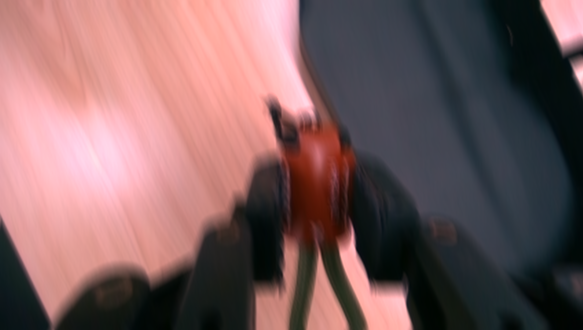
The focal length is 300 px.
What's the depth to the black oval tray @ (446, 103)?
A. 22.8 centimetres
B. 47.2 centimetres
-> A
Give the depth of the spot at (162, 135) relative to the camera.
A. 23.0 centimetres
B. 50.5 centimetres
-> A
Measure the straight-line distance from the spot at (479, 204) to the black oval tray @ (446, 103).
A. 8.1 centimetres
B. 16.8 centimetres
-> A
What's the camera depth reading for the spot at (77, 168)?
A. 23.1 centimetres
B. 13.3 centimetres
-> A
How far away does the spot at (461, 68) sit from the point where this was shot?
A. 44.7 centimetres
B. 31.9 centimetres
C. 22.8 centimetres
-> C
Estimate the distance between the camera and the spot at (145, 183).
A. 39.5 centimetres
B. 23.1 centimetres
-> B
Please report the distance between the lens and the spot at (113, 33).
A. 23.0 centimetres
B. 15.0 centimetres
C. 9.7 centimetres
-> A
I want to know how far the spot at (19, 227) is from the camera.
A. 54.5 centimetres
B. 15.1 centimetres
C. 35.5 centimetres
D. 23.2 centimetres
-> D
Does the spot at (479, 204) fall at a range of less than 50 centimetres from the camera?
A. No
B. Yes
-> B
